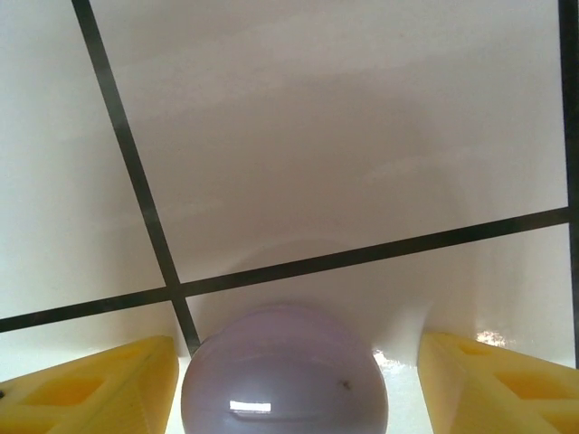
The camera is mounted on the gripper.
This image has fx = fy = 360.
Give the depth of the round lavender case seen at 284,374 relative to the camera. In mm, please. 76
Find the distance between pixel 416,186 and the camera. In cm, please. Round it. 8
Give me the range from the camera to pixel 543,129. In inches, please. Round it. 3
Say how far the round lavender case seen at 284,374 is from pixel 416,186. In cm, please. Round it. 5
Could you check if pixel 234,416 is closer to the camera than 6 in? yep
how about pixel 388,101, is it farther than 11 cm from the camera nope
